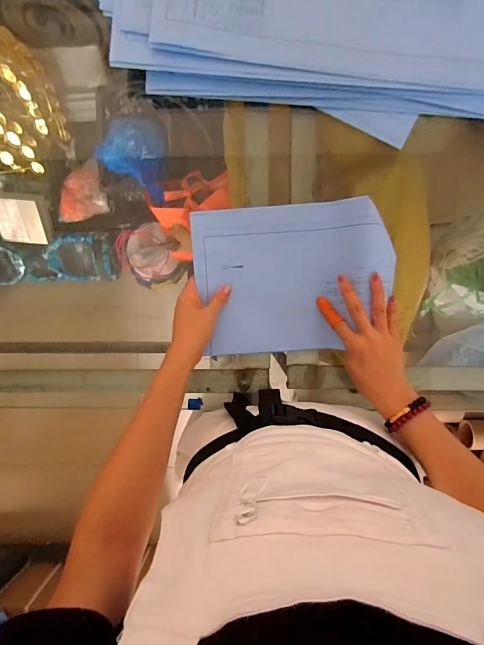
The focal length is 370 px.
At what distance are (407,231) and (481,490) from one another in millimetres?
528

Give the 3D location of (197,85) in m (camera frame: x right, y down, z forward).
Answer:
(-0.066, -0.348, 0.571)

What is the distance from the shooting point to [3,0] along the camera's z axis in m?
1.566

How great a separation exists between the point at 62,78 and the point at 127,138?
555 mm

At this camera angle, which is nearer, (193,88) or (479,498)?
(479,498)

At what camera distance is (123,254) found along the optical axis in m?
1.366

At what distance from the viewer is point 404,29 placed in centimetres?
55.0

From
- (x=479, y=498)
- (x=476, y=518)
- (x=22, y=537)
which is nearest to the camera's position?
(x=476, y=518)

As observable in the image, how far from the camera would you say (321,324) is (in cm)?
55.8

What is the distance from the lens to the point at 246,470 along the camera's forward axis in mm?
319

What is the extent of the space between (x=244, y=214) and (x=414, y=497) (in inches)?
16.68

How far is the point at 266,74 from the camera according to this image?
1.831ft

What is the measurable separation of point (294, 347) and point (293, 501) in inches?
13.07

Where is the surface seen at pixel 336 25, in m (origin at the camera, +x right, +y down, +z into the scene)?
(0.133, -0.415, 0.547)

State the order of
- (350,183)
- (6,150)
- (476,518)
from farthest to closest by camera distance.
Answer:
(6,150), (350,183), (476,518)

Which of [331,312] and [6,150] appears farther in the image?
[6,150]

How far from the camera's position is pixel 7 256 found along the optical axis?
145.5 centimetres

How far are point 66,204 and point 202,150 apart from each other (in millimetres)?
571

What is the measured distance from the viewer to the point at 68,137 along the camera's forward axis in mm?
1378

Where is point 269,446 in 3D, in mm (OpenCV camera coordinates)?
(28, 127, 368)

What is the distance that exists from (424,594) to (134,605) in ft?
0.540

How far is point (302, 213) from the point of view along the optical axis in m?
0.541

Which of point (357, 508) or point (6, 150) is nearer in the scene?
point (357, 508)
